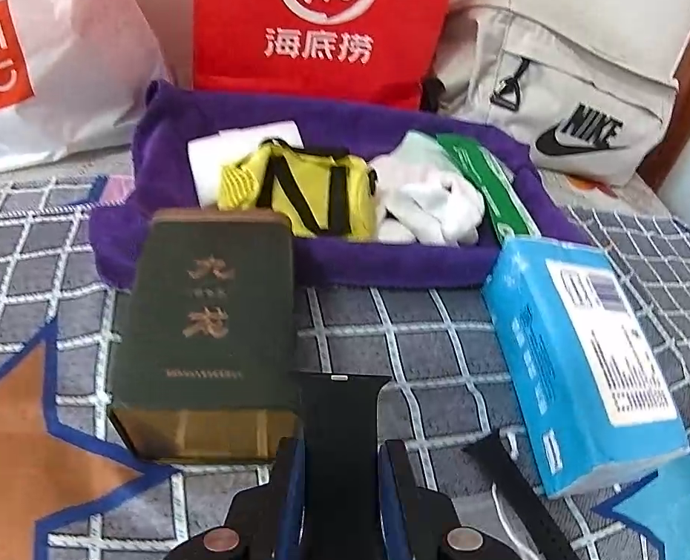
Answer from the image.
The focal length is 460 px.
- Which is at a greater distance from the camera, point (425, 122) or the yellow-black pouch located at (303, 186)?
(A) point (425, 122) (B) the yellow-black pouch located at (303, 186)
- (A) point (425, 122)
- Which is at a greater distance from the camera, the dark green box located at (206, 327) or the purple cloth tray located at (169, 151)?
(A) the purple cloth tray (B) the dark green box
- (A) the purple cloth tray
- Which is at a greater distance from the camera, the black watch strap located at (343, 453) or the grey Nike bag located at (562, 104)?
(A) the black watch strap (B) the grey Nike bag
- (B) the grey Nike bag
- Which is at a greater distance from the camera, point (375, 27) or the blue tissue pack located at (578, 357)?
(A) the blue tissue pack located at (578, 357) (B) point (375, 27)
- (B) point (375, 27)
